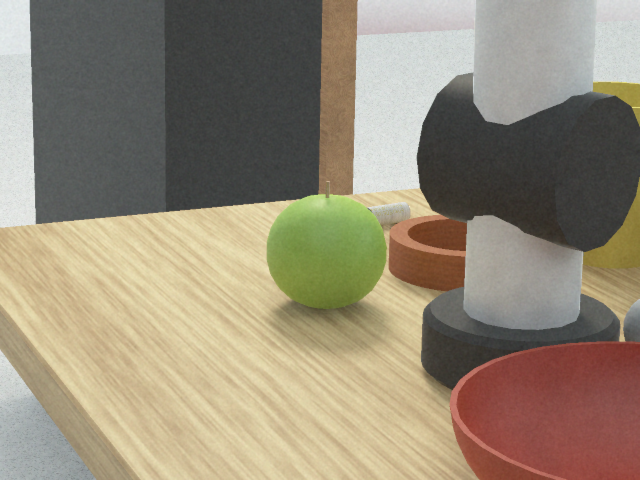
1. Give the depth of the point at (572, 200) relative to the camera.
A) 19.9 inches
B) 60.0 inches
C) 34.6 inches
C) 34.6 inches
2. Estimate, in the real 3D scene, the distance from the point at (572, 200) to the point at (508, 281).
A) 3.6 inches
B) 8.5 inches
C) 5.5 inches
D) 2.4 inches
D) 2.4 inches
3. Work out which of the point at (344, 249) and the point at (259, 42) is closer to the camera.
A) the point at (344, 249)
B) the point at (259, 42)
A) the point at (344, 249)
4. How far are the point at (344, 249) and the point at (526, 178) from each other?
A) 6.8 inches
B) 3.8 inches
A) 6.8 inches
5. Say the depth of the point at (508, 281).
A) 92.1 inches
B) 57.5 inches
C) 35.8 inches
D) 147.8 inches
C) 35.8 inches
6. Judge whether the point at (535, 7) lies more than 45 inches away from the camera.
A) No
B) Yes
A) No
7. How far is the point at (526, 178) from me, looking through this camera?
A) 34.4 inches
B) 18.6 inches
A) 34.4 inches
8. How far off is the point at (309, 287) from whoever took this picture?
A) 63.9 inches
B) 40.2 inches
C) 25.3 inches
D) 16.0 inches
B) 40.2 inches
